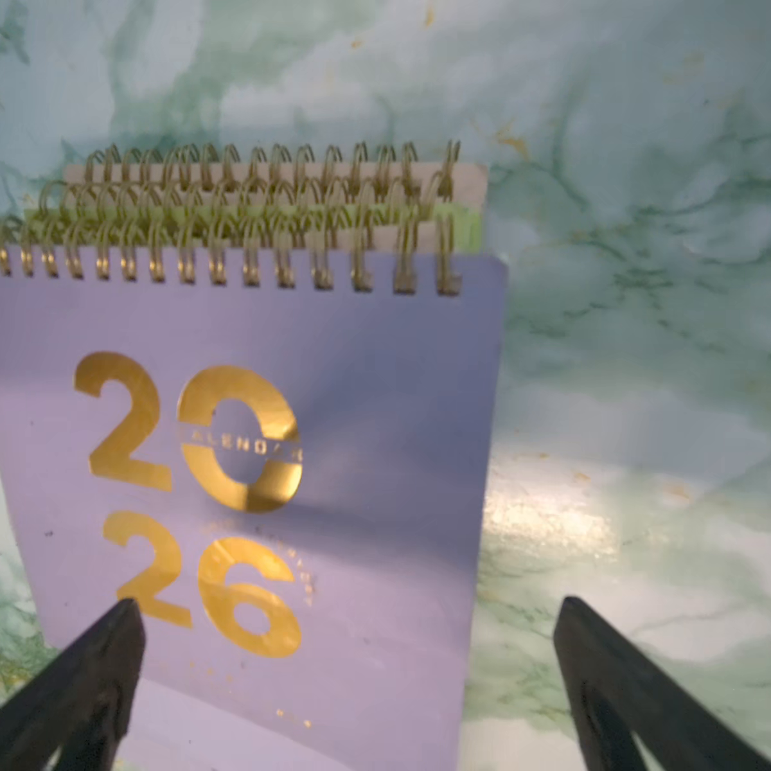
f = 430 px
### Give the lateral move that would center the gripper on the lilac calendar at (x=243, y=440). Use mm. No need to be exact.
Left 24 mm

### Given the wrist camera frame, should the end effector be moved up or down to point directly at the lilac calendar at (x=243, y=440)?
Up

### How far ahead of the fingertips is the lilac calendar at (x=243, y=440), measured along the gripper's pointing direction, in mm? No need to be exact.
~25 mm

